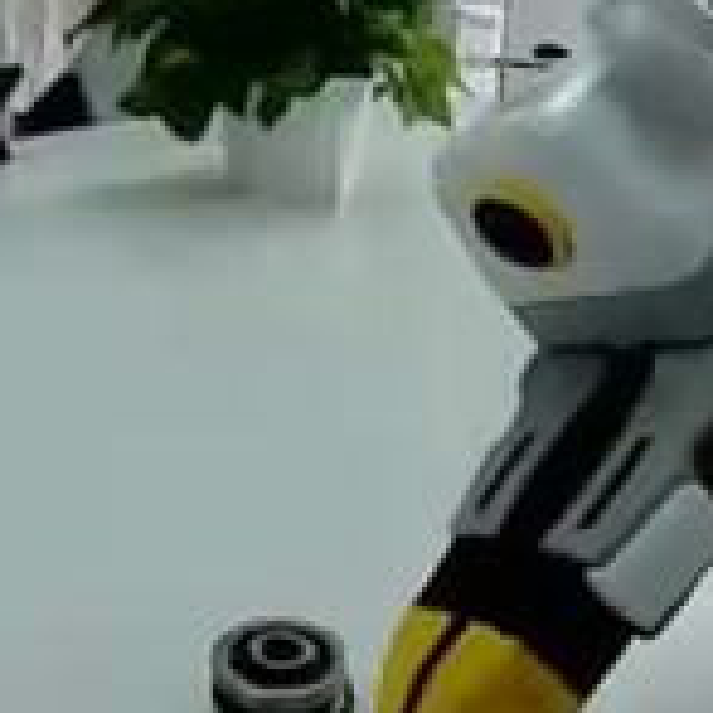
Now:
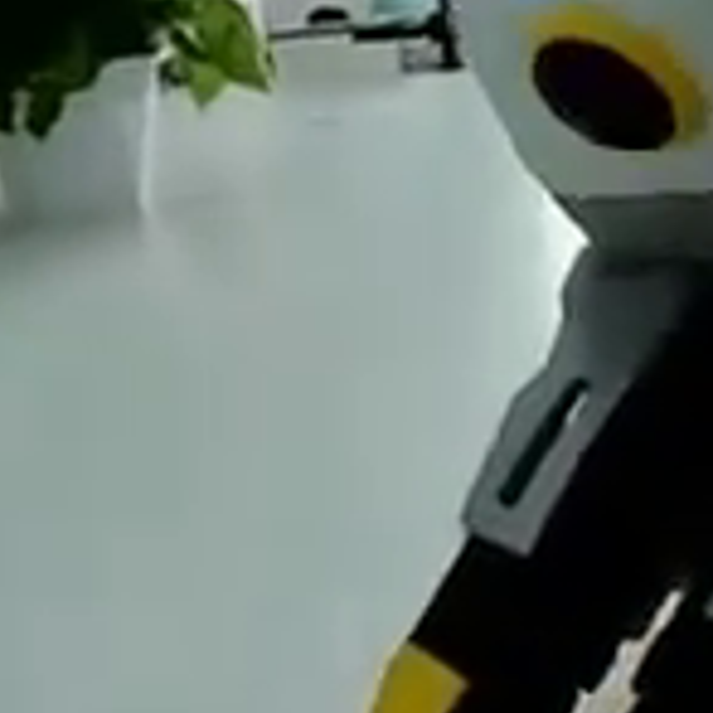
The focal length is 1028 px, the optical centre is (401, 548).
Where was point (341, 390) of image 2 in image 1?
[435, 364]
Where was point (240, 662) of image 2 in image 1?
[310, 494]
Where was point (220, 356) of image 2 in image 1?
[360, 324]
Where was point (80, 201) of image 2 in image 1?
[288, 183]
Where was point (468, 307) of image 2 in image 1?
hidden
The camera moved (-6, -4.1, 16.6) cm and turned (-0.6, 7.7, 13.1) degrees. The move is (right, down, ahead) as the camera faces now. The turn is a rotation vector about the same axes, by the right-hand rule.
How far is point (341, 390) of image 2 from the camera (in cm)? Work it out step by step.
Match in image 1: (435, 364)
Lens distortion: small
Without the rotation = (435, 364) rotated by (0.6, -7.7, -13.1) degrees = (253, 364)
Disparity in x = 253 − 341 = -88 px
Pixels from centre = 253 − 401 = -148 px
Depth = (focal length × move right − pixels from centre × move ahead) / disparity = (1028 × (-6) − (-148) × 16.6) / (-88) = (-6168 − (-2456.8)) / (-88) = -3711.2 / (-88) = 42.2 cm
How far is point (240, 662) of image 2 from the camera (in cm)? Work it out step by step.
Match in image 1: (310, 494)
Lens distortion: small
Without the rotation = (310, 494) rotated by (0.6, -7.7, -13.1) degrees = (158, 520)
Disparity in y = 520 − 662 = -142 px
Pixels from centre = 520 − 548 = -28 px
Depth = (focal length × move down − pixels from centre × move ahead) / disparity = (1028 × (-4.1) − (-28) × 16.6) / (-142) = (-4214.8 − (-464.8)) / (-142) = -3750 / (-142) = 26.4 cm
